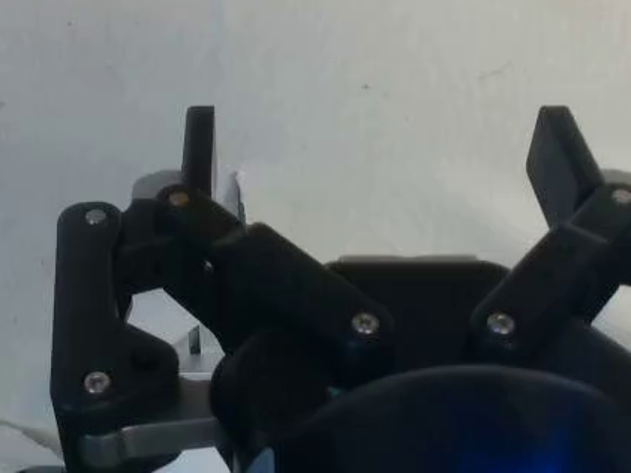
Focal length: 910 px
The front-to-back separation from pixel 66,110 back to pixel 510,256 is 9.5 cm.
Between pixel 270,63 and pixel 475,220, the one that lies farther from the camera is pixel 475,220.
Comparing pixel 370,44 and pixel 439,241, the more distant object is pixel 439,241.
The distance from the camera to pixel 357,136 is 57.8 cm.
A string stretched from pixel 66,110 to pixel 439,241 would measure 26.5 cm.
